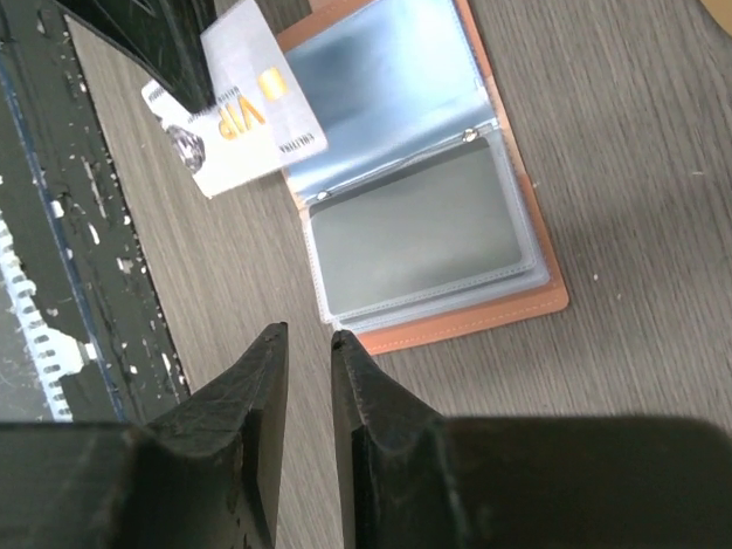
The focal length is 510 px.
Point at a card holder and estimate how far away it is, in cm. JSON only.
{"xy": [432, 253], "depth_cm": 20.9}
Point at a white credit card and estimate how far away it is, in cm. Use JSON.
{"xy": [256, 132], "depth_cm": 18.9}
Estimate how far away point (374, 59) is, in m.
0.214
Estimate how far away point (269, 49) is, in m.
0.167
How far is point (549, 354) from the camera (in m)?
0.217
